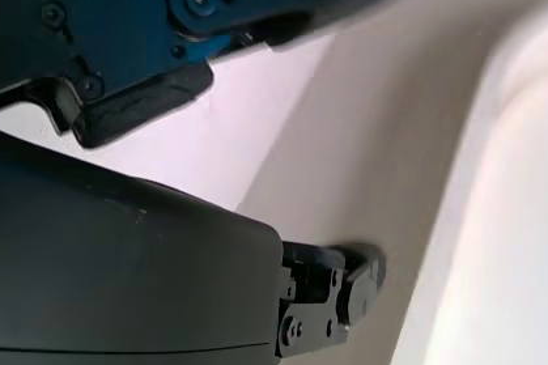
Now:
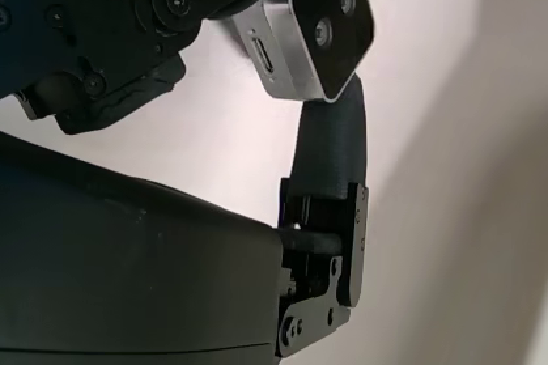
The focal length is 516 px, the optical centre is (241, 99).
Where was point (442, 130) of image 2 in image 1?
[352, 47]
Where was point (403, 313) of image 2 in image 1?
[315, 207]
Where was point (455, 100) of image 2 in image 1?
[365, 19]
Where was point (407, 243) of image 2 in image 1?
[319, 148]
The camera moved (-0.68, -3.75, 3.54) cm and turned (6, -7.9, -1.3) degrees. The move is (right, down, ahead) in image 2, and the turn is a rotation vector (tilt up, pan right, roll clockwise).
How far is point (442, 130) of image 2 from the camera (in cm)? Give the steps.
Match in image 1: (352, 47)
Lens distortion: small
With the camera's turn undone = (352, 47) rotated by (-6, 7.9, 1.3) degrees = (429, 104)
Shift in y = 104 - 130 = -26 px
Pixels from centre = 104 - 99 = 5 px
Depth = (focal length * move down - pixels from centre * move ahead) / shift = (516 * (-3.75) - 5 * 3.54) / (-26) = (-1935 - 17.7) / (-26) = -1952.7 / (-26) = 75.1 cm
